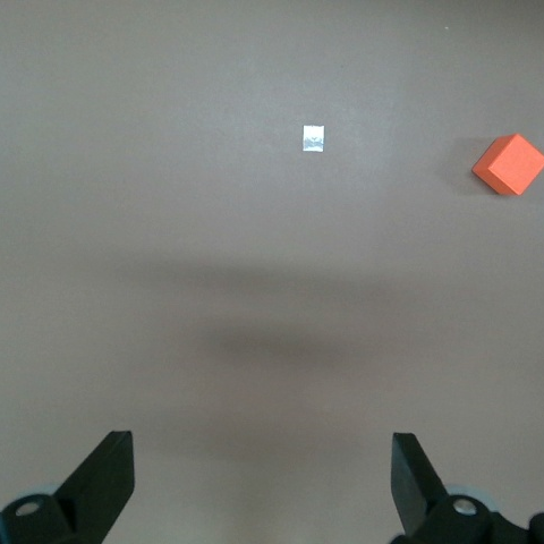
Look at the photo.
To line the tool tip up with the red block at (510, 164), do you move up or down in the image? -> Up
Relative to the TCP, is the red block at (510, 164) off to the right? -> Yes
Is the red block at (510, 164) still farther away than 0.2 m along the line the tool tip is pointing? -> Yes
